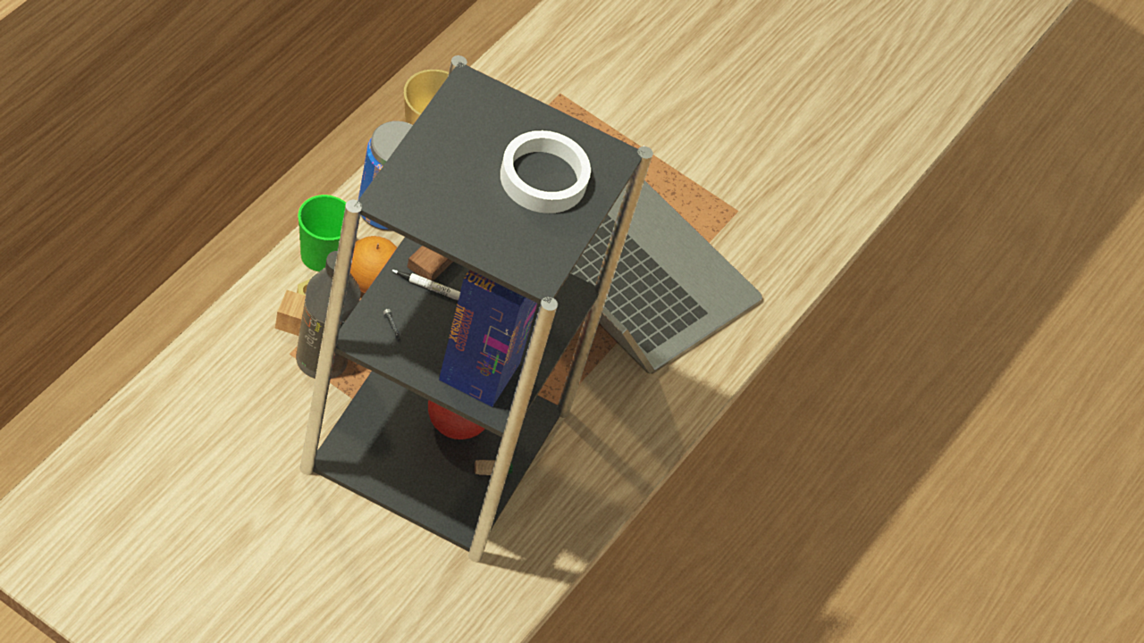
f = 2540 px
How far would I have to move to get from the block at [427, 263] to the box at [486, 338] in a straight line? No need to be exact. -> 0.2 metres
How far does the surface at [448, 226] lie from the point of view of this shot? No need to be exact. -> 2.7 metres
Of the block at [427, 263] and the surface at [1129, 371], is the latter farther from the camera? -> yes
Need the camera-distance difference: the surface at [112, 24] minus the surface at [503, 140]. No need to be exact. -> 0.5 metres
How much distance separates the camera from the surface at [469, 226]? No need to be exact. -> 2.7 metres
Which has the larger depth value, the box at [486, 338] or the cup at [320, 229]? -> the cup
